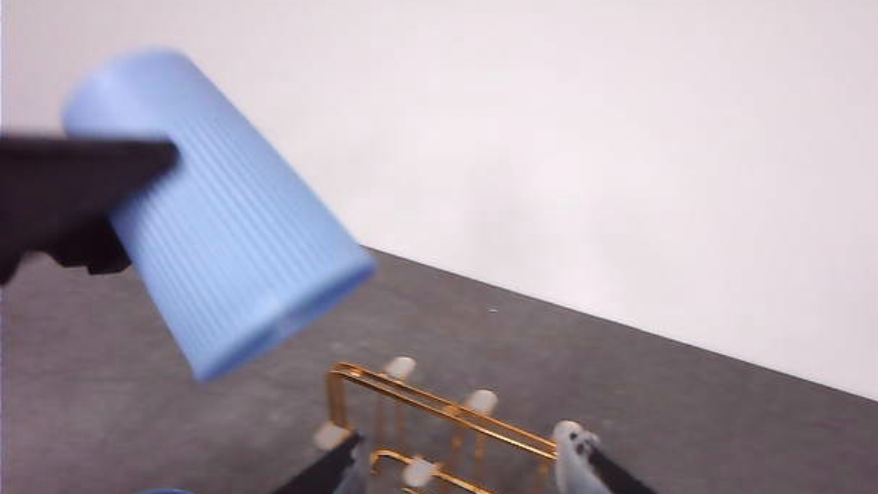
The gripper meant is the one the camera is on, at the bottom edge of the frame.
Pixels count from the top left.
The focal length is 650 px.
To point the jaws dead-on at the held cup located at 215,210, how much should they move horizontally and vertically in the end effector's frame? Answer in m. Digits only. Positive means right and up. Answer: [-0.09, 0.03]
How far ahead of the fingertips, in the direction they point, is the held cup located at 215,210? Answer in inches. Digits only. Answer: 5
